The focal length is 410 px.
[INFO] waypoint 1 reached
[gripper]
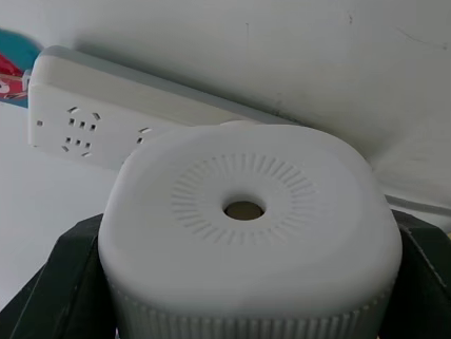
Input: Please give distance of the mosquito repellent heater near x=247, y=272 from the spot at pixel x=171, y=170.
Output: 3.0 centimetres
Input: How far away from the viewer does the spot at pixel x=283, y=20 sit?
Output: Estimated at 19.8 centimetres.
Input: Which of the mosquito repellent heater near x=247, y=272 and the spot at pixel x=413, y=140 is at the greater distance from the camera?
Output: The farther one is the spot at pixel x=413, y=140.
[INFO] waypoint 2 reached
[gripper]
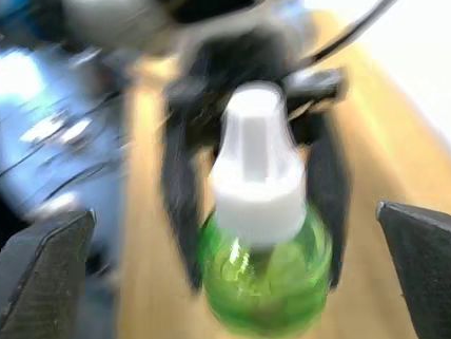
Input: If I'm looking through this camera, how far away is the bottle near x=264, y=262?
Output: Around 11.7 centimetres.
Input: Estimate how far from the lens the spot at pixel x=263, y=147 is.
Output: Looks like 10.2 centimetres.
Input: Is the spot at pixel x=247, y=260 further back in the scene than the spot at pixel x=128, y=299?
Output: no
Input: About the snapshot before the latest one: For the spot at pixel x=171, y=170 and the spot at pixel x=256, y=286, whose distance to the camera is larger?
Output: The spot at pixel x=171, y=170 is deeper.
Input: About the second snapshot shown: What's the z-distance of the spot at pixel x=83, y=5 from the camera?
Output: The depth is 22.8 centimetres.
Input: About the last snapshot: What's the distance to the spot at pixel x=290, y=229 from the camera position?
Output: 11.5 centimetres.
